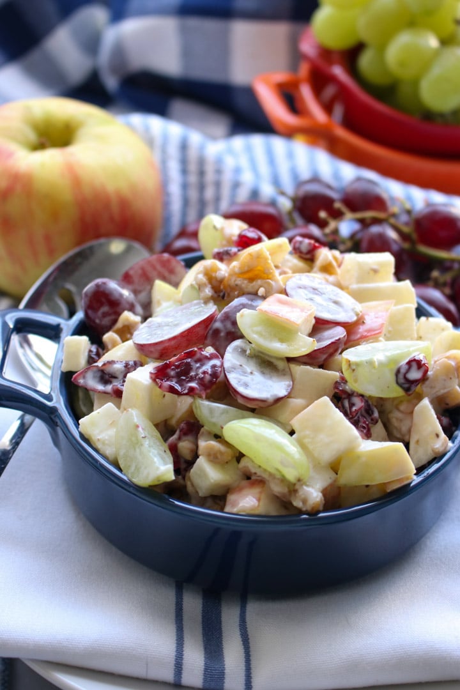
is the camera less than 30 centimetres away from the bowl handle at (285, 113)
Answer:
No
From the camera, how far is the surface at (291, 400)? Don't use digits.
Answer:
Twenty-seven centimetres
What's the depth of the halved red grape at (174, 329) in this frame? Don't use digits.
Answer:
Twenty-eight centimetres
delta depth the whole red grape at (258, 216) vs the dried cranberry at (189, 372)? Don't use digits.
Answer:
Eleven centimetres
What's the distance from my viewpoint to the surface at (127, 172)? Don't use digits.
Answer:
Thirty-nine centimetres
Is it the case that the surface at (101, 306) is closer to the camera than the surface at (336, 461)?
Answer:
No
